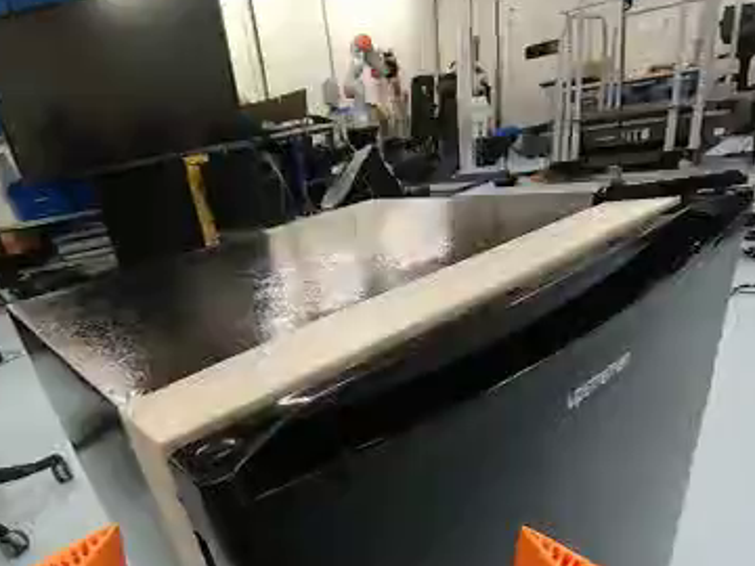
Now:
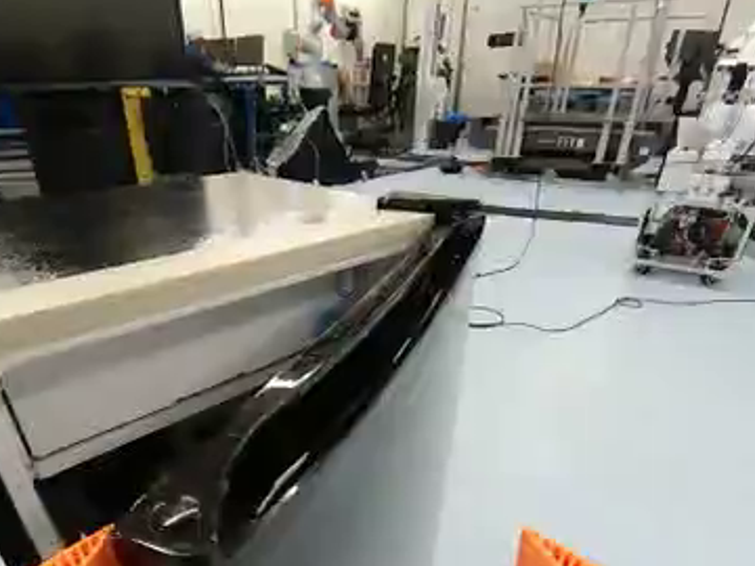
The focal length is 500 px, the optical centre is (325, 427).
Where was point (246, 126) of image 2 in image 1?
[296, 176]
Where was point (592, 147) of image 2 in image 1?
[659, 136]
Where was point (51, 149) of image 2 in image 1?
[124, 224]
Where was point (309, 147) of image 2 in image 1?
[362, 184]
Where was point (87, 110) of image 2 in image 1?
[153, 183]
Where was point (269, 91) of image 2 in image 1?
[315, 139]
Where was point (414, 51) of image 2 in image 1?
[450, 77]
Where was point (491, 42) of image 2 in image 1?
[529, 54]
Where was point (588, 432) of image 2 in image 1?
[745, 440]
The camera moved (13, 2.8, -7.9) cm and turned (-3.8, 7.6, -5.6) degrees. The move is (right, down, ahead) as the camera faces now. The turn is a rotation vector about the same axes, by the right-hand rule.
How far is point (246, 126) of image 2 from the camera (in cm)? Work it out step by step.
In image 1: (296, 176)
Lens distortion: small
Corrected for the turn = (296, 176) rotated by (3.8, -7.6, 5.6) degrees = (254, 124)
Parallax in x = 254 − 246 = 8 px, too small to triangulate
Depth by eye ≈ 614.9 cm
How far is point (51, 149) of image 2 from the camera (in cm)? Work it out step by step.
In image 1: (124, 224)
Lens distortion: small
Corrected for the turn = (124, 224) rotated by (3.8, -7.6, 5.6) degrees = (59, 145)
Parallax in x = 59 − 51 = 8 px, too small to triangulate
Depth by eye ≈ 339.0 cm
